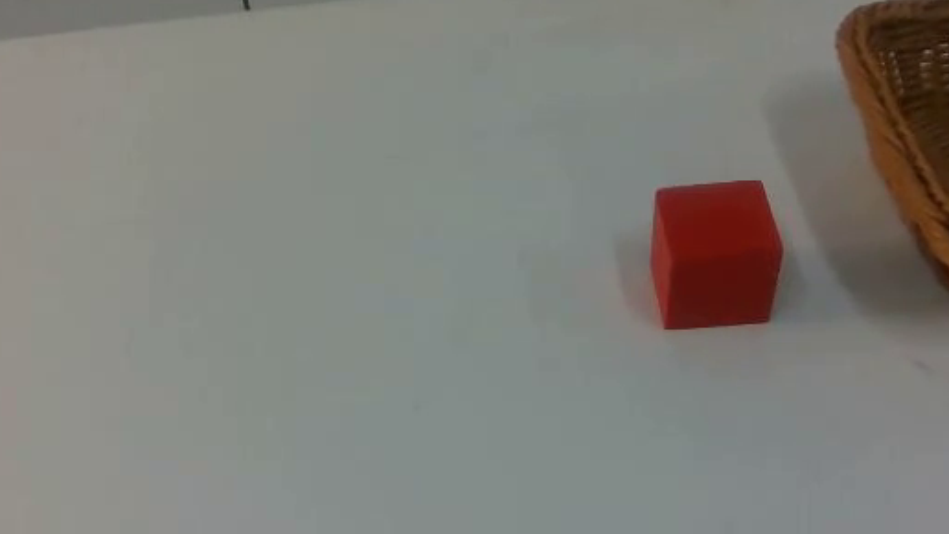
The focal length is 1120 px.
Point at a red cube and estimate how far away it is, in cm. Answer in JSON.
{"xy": [714, 234], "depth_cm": 50.8}
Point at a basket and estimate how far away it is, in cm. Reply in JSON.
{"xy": [935, 65], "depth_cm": 60.7}
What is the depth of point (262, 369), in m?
0.544
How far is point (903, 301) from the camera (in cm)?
54.3
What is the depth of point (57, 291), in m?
0.590
